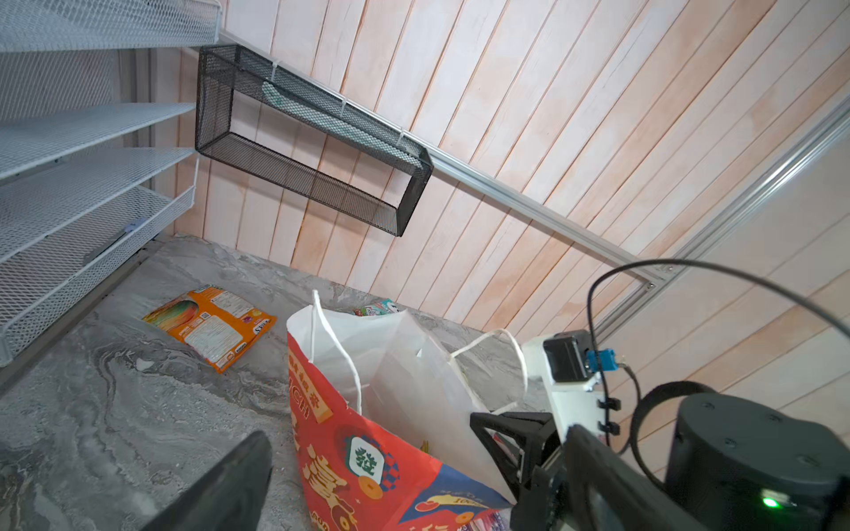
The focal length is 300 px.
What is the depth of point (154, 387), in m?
0.427
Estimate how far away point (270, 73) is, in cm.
45.9
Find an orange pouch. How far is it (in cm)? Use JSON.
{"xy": [210, 319], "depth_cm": 50.5}
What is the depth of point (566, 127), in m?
0.611
